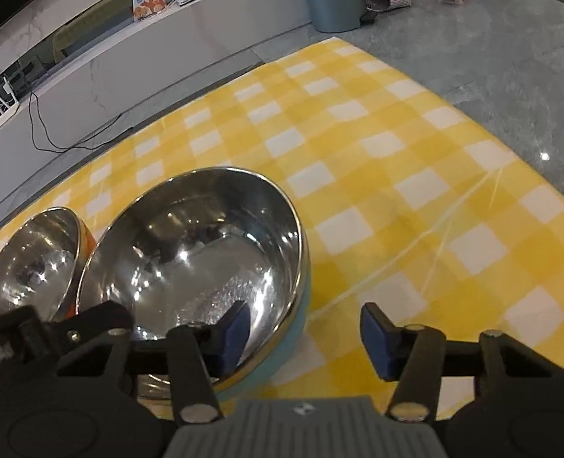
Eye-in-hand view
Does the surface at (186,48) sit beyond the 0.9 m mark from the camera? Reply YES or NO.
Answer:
YES
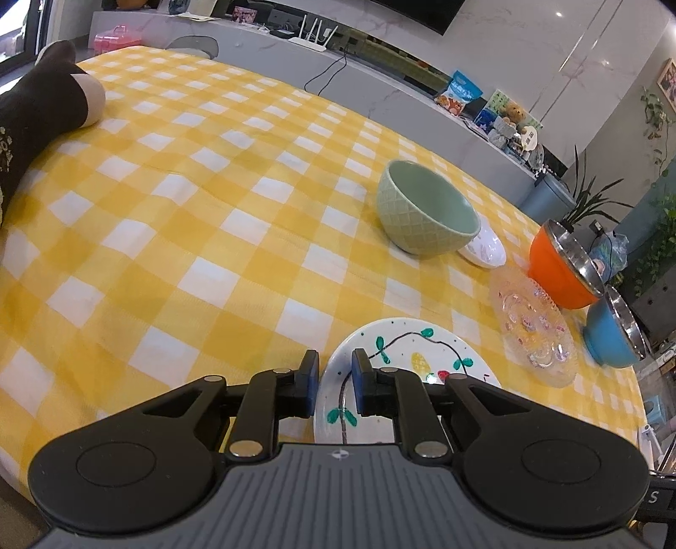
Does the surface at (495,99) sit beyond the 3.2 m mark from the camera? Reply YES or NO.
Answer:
NO
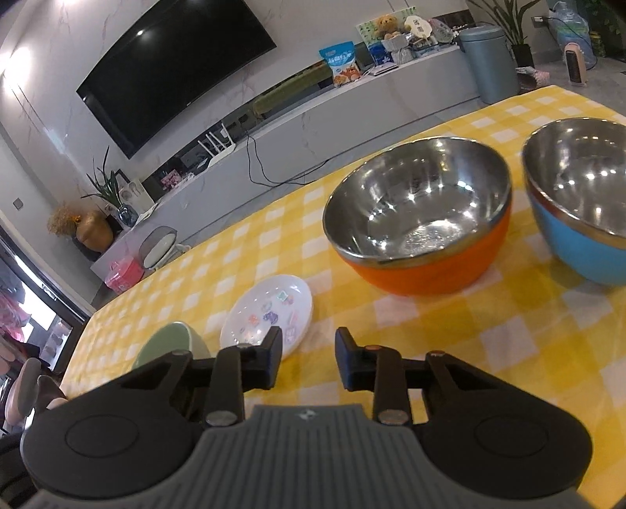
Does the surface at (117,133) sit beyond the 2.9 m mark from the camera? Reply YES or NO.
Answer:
NO
